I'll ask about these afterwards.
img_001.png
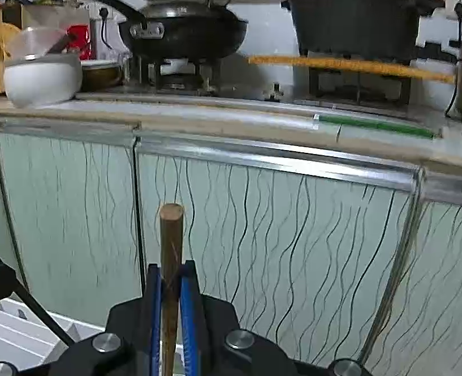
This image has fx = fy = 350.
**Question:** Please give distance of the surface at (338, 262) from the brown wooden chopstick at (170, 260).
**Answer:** 44.2 centimetres

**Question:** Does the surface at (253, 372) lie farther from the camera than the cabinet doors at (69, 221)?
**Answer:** no

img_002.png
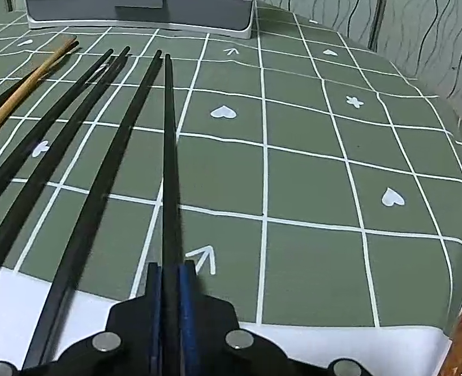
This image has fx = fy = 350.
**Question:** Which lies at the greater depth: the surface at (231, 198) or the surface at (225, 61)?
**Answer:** the surface at (225, 61)

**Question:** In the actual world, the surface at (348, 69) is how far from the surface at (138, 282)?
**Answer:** 26.4 centimetres

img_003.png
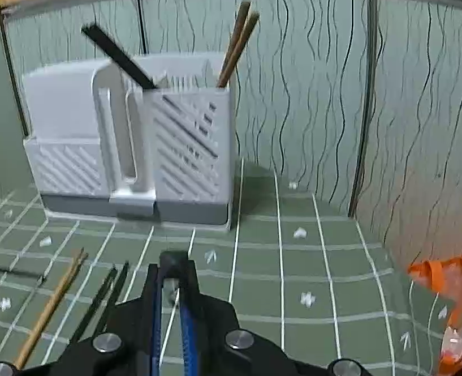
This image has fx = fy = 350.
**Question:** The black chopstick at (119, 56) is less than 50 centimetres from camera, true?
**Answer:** yes

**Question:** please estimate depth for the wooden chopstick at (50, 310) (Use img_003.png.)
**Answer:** 27.7 centimetres

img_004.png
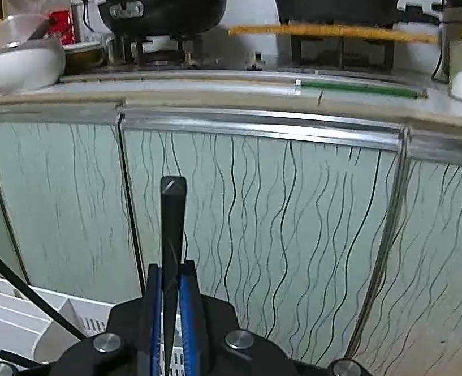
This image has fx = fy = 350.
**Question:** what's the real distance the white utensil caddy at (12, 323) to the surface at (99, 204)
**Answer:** 41.5 centimetres

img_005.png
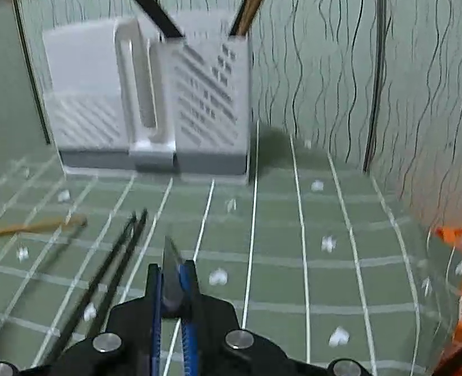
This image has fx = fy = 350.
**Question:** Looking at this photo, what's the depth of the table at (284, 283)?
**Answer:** 27.6 centimetres

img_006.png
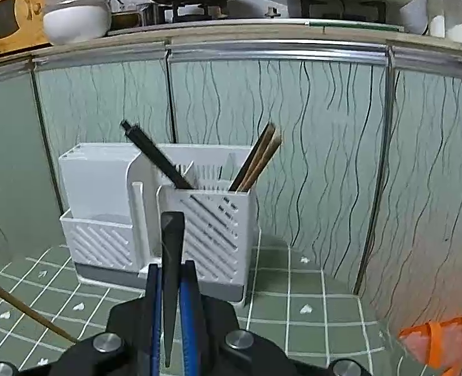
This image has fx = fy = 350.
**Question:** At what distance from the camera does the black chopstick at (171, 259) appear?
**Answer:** 10.7 centimetres

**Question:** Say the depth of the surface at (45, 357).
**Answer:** 32.6 centimetres

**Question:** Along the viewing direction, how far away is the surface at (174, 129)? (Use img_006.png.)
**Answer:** 76.0 centimetres

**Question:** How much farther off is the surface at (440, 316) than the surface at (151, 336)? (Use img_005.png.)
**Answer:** 18.1 centimetres

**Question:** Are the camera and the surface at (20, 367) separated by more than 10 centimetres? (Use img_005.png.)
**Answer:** yes

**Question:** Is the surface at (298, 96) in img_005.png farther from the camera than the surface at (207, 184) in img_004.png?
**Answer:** yes

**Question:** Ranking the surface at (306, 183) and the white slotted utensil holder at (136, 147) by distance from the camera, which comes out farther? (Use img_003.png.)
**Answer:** the surface at (306, 183)

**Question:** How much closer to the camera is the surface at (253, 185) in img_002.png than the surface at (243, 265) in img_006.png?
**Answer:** 22.6 centimetres

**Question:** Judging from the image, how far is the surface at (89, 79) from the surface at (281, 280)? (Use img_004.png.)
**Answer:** 54.1 centimetres

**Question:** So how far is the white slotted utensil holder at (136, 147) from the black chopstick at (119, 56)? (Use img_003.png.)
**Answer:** 10.3 centimetres

